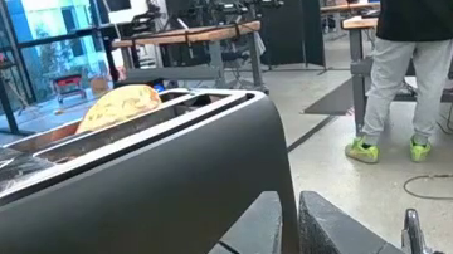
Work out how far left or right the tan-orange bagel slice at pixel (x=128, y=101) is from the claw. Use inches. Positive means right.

-4.1

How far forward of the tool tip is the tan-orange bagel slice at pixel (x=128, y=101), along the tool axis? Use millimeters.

198

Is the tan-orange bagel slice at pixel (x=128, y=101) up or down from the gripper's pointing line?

down

